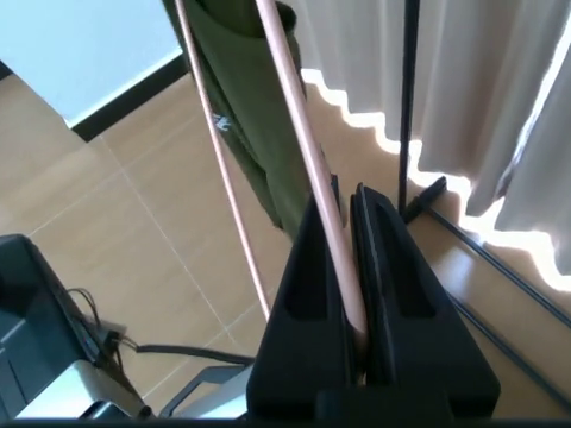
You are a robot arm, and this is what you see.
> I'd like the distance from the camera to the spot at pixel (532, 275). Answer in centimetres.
The depth is 95.8 centimetres.
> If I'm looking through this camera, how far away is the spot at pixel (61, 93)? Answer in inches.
The spot at pixel (61, 93) sits about 61.1 inches away.
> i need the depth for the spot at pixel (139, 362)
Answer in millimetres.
The depth is 1195 millimetres.
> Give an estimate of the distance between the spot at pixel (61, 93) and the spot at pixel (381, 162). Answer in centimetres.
About 124.8 centimetres, straight-line.
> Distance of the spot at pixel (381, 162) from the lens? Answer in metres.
1.220 metres, roughly.
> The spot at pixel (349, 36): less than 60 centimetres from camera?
no
